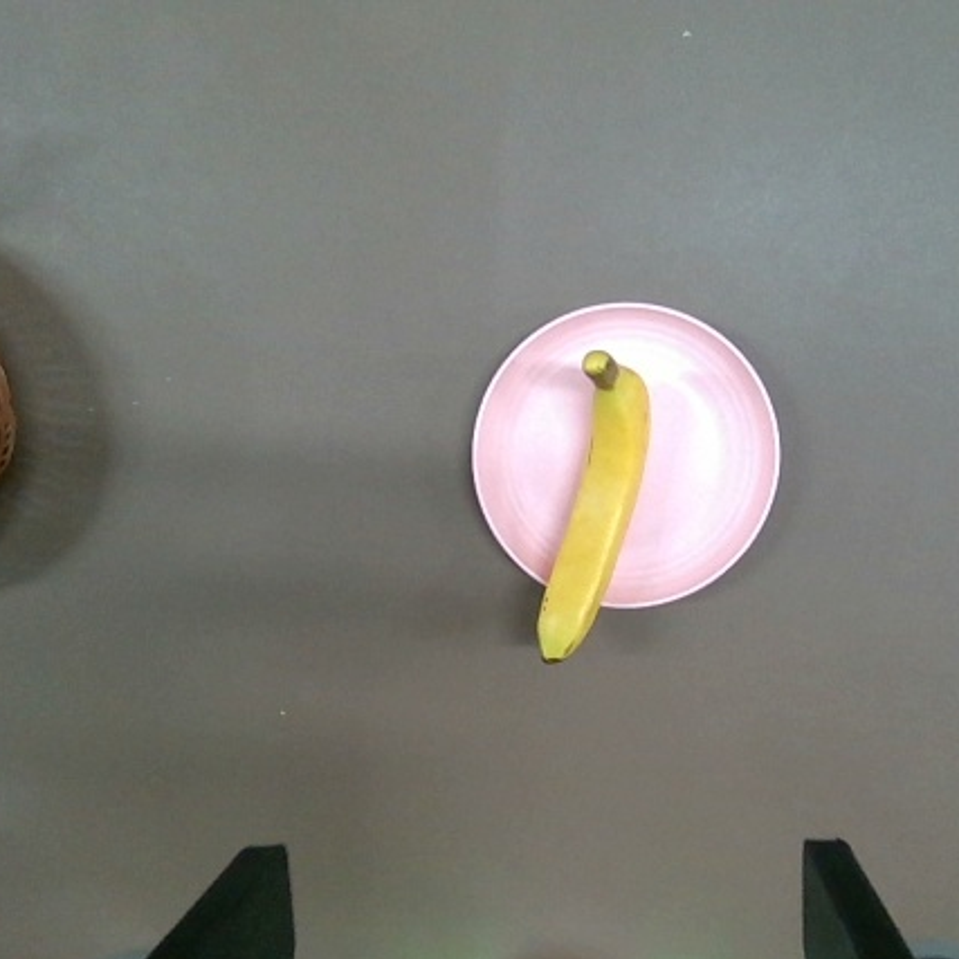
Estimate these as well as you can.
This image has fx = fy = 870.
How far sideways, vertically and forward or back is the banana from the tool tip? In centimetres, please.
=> 1.9 cm to the right, 5.6 cm up, 39.1 cm forward
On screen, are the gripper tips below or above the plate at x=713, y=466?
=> below
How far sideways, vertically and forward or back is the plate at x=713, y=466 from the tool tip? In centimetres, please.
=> 8.6 cm to the right, 6.2 cm up, 41.9 cm forward
